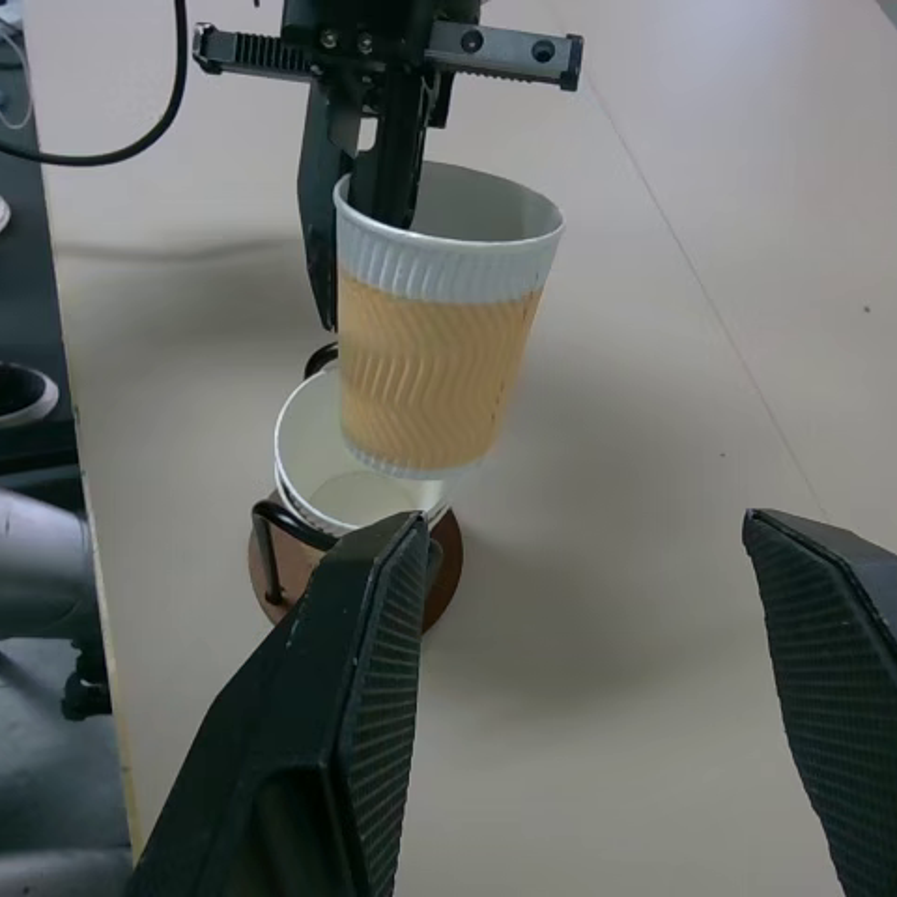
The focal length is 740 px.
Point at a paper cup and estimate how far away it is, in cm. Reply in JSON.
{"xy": [440, 294], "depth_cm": 20.3}
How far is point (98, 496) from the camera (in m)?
0.359
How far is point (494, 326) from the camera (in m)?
0.217
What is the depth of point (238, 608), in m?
0.351
